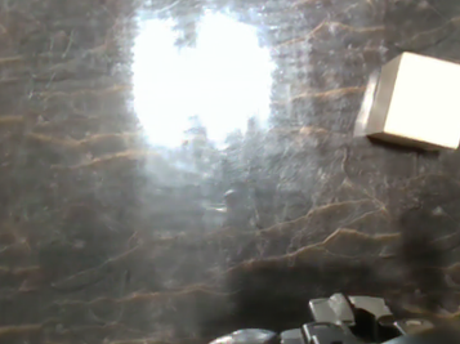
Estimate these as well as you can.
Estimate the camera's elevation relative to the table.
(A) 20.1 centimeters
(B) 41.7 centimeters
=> B
